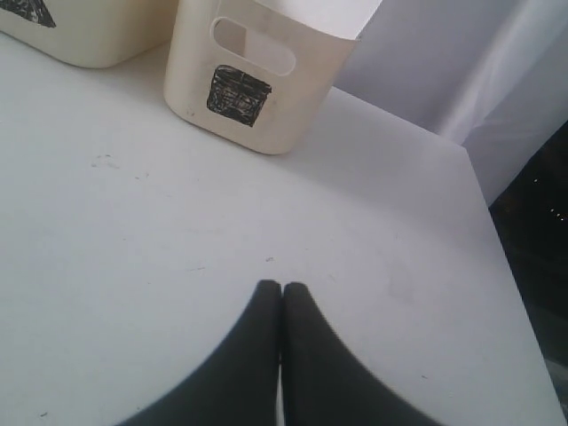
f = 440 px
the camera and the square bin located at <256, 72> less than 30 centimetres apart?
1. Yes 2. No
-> 2
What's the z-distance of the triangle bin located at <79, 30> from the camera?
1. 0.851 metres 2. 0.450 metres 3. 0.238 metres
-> 2
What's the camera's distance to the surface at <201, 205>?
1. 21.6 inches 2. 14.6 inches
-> 2
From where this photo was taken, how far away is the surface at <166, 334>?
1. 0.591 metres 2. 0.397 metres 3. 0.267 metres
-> 3
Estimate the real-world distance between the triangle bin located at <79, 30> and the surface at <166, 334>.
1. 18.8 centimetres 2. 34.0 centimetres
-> 2
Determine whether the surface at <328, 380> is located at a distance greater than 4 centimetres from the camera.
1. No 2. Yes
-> 2
